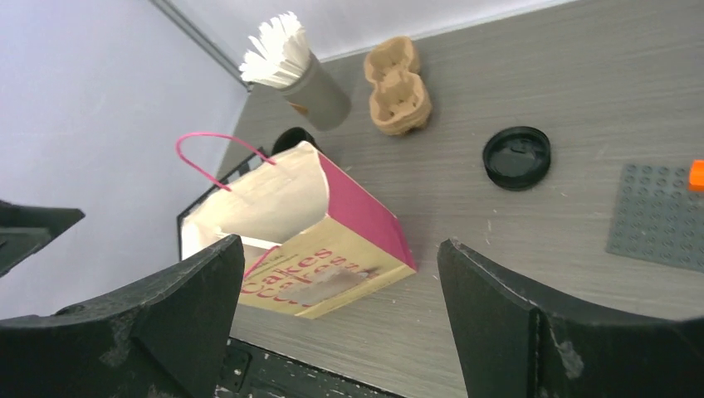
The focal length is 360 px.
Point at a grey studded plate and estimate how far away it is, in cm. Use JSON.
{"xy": [656, 235], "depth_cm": 43.2}
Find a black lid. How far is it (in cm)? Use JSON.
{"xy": [516, 149], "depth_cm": 53.8}
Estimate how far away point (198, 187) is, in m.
1.023
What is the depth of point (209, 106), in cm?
104.7
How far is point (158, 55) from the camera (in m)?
0.915
